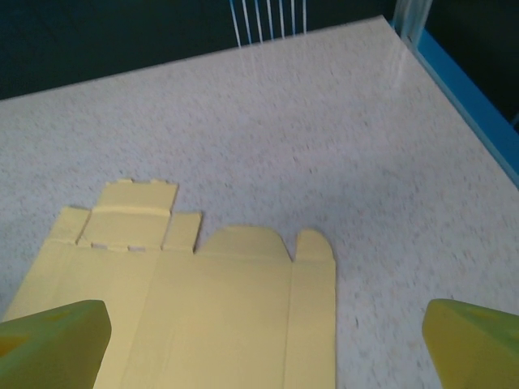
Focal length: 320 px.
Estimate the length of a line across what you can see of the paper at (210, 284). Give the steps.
Real size ≈ 32.6 cm
Opposite edges: (23, 284), (335, 284)
Size in the image = 335 - 23 = 312 px
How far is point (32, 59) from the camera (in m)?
0.485
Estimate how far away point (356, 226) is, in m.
0.325
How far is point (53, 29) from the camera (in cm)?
45.6
